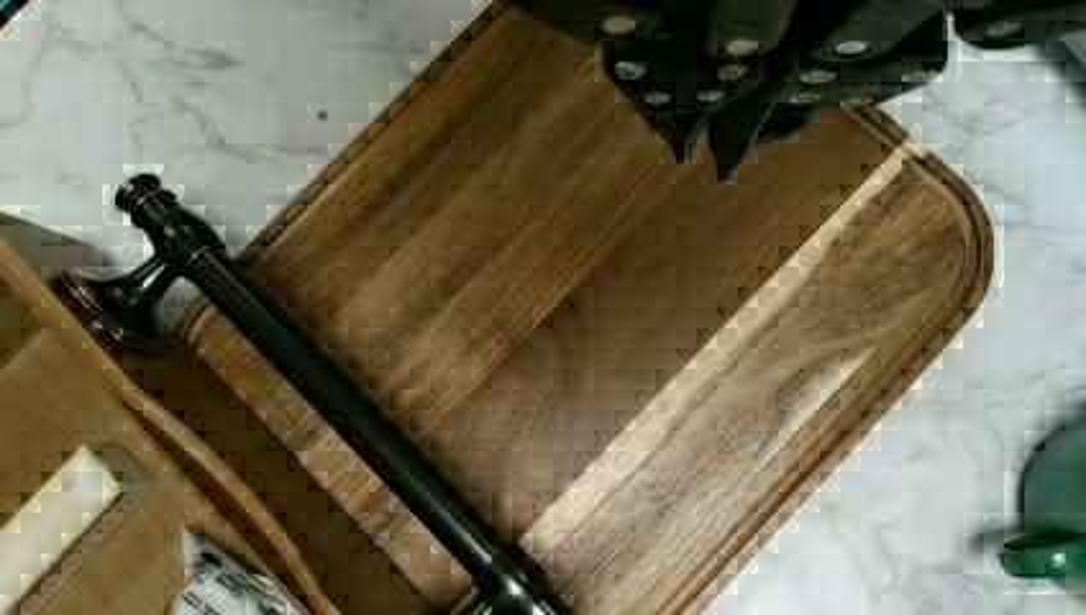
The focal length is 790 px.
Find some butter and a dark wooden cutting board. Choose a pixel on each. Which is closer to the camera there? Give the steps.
Butter: at (52, 511), depth ≈ 38.5 cm
Dark wooden cutting board: at (615, 334), depth ≈ 42.6 cm
Depths: 38.5 < 42.6
Closer: butter
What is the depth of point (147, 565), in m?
0.409
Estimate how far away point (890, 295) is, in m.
0.417
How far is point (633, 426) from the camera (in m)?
0.417
